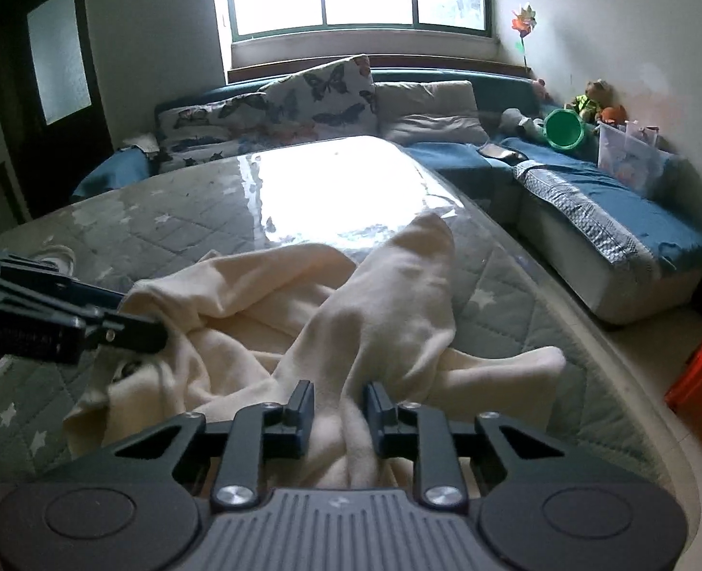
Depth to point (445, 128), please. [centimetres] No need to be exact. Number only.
158
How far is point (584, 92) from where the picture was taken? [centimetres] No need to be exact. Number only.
151
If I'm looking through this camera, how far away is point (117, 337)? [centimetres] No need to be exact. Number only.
14
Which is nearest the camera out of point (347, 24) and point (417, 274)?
point (417, 274)
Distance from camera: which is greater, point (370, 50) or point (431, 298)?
point (370, 50)
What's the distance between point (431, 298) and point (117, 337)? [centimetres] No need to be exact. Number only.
15
